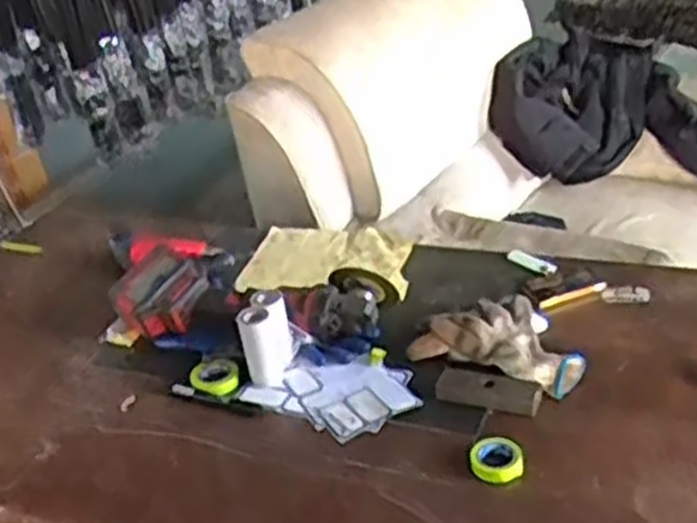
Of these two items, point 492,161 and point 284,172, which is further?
point 492,161

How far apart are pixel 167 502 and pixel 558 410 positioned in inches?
18.85

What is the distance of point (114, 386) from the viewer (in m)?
1.26

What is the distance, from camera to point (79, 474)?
3.664 ft

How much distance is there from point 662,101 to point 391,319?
1.56 m

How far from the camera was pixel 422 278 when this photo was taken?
1367 mm

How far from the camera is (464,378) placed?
3.694ft

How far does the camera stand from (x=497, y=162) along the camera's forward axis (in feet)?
7.78

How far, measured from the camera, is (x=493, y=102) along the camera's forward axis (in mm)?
2436

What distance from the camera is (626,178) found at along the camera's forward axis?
2.50 m

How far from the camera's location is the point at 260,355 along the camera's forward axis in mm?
1212

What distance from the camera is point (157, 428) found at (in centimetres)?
116.3

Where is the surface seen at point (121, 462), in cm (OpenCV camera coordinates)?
(-28.1, 24.9, 112.4)

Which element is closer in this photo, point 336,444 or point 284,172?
point 336,444

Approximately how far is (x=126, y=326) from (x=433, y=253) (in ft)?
1.59

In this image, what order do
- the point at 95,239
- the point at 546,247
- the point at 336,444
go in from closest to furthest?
the point at 336,444 < the point at 95,239 < the point at 546,247

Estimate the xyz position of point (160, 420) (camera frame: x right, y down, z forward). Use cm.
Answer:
(-24.3, 20.5, 117.3)

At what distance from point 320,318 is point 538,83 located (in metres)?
1.47

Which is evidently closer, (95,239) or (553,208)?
(95,239)

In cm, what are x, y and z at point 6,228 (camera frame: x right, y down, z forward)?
(-82.9, -8.0, 219.7)

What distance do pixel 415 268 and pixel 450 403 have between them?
1.042 feet

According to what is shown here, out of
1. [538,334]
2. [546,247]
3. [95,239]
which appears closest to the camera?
[538,334]

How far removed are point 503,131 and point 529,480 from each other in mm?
1535
